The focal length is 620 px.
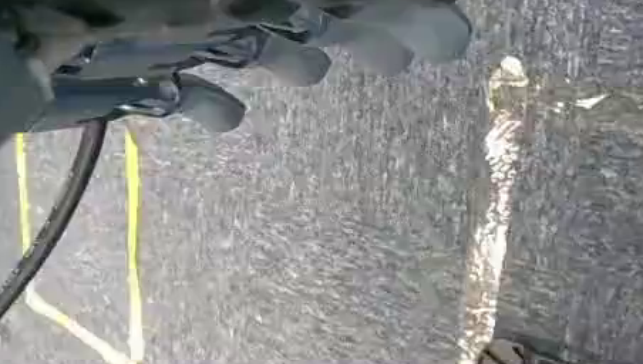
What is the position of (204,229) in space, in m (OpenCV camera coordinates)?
(-0.216, 0.089, 1.128)

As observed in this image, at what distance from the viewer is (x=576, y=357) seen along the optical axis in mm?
655

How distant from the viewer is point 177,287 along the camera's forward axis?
1.218 meters

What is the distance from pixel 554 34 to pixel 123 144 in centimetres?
91.4

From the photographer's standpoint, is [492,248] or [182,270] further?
[182,270]

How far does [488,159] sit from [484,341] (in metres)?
0.217

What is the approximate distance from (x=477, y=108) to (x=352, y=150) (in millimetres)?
199

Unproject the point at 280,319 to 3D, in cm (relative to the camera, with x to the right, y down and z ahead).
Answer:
(-6.7, 22.6, 100.0)

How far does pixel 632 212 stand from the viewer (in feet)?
1.968

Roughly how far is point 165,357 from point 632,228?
0.990 metres

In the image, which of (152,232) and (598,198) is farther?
(152,232)

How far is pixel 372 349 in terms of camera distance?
86.6 centimetres

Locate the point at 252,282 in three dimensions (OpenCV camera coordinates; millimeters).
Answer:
(-118, 172, 1042)

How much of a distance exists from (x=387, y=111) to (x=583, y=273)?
31.0cm

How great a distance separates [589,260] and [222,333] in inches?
27.51

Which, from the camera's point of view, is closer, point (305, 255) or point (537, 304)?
point (537, 304)

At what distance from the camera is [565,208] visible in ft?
2.133

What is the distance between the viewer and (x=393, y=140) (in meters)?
0.804

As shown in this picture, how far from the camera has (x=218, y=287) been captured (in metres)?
1.116

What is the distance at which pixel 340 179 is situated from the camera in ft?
2.868

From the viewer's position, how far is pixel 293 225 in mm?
954
